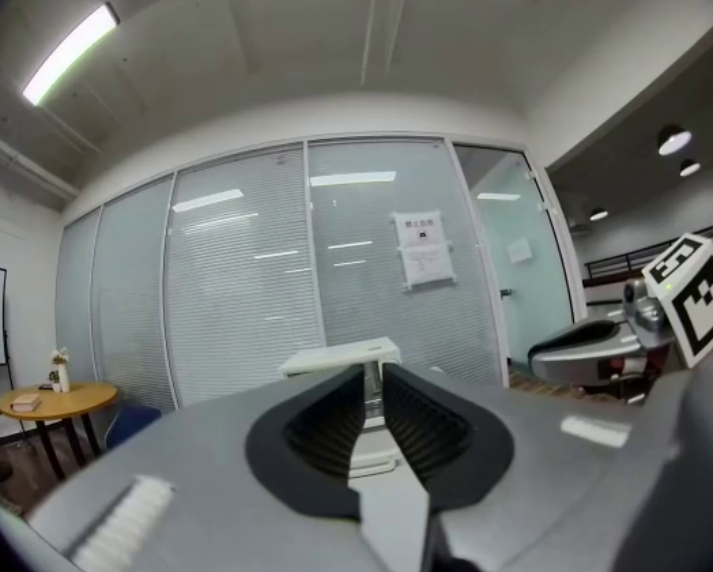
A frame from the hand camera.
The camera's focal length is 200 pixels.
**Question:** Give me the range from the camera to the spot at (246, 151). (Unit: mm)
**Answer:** 1207 mm.

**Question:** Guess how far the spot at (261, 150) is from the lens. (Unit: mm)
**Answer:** 1228 mm.

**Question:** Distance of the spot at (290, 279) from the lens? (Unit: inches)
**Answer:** 45.2 in.

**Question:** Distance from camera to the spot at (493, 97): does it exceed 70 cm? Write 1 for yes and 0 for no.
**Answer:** 1

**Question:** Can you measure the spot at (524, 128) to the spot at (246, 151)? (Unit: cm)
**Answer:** 261.5 cm.

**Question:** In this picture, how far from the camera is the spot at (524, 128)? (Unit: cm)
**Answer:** 134.2 cm.

